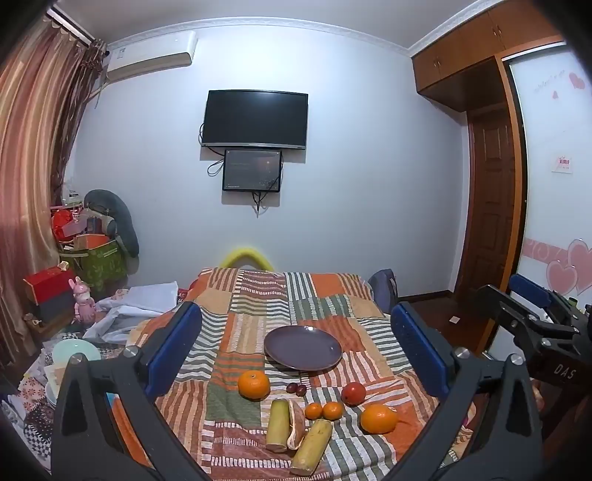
What is the depth value of the spot at pixel (256, 235)? Answer: ~5.3 feet
need distance the striped patchwork cloth located at (255, 315) to the pomelo wedge located at (297, 424) Answer: ~1.4 feet
Does the empty purple plate located at (302, 348) fall at a range of less than 3.7 feet from the camera? (Y/N) Answer: Y
Tell me the distance between the camera and the pomelo wedge located at (297, 424). Answer: ~0.9 feet
Is the separation between the striped patchwork cloth located at (255, 315) and the camera under 5 feet? (Y/N) Answer: Y
Of the spot at pixel (326, 112) and the red fruit located at (353, 393), which lies nearer to the camera? Answer: the red fruit located at (353, 393)
What's the camera's distance to the spot at pixel (479, 217)? Answer: ~5.4 feet
